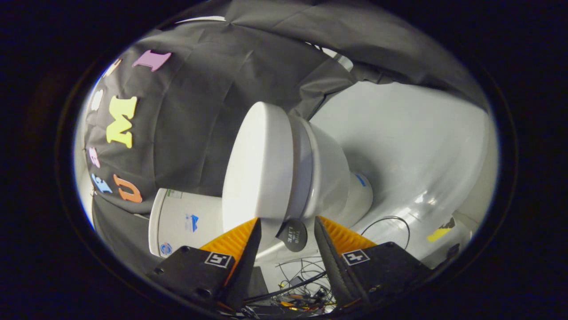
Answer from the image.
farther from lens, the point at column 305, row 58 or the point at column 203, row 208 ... The point at column 305, row 58
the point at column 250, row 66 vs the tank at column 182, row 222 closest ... The tank at column 182, row 222
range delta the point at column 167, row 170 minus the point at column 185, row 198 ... 31.9 centimetres
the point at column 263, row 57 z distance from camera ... 61.8 centimetres
